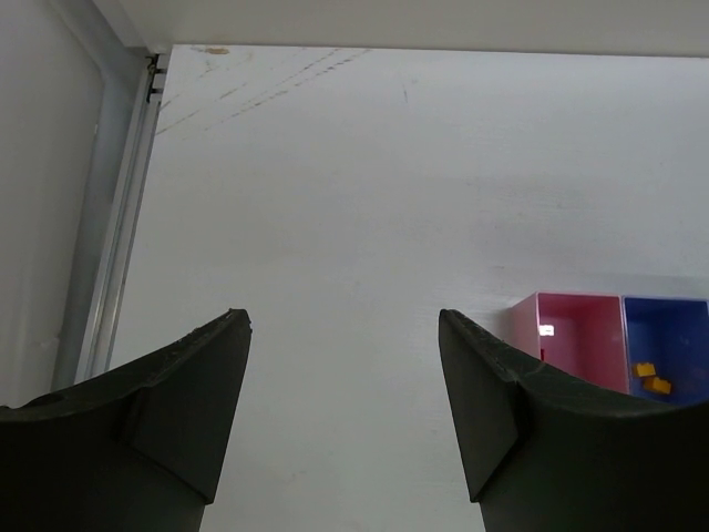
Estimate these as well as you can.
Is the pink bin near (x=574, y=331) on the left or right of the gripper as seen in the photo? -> Right
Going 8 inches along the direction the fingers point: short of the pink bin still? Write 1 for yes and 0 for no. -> 0
